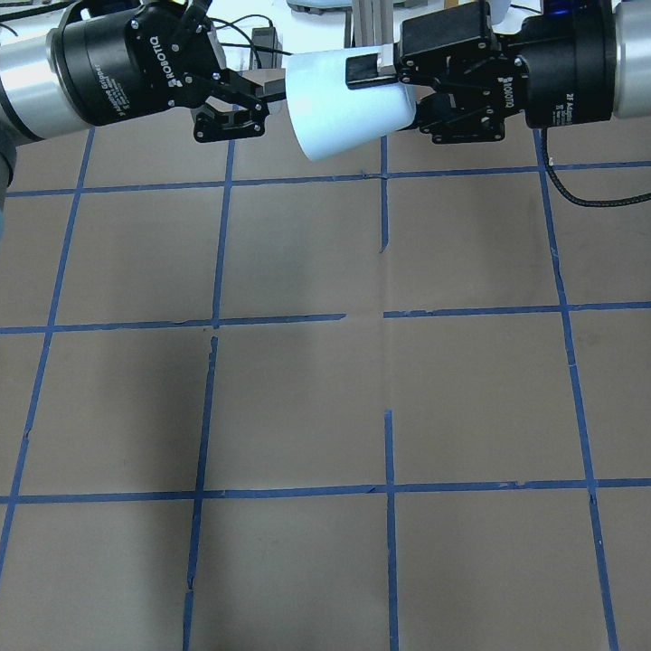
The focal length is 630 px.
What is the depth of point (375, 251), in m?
0.931
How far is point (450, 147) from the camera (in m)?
0.995
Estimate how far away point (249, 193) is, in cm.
98.7
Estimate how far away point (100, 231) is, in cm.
97.6
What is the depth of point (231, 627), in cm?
73.3
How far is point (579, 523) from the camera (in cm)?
76.0
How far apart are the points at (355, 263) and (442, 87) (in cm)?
49.8
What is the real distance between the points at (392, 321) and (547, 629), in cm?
42.3
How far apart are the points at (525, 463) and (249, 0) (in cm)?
106.5
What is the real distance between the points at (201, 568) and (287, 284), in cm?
39.2
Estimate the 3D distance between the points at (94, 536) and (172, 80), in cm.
56.9
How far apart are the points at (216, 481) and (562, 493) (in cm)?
43.2
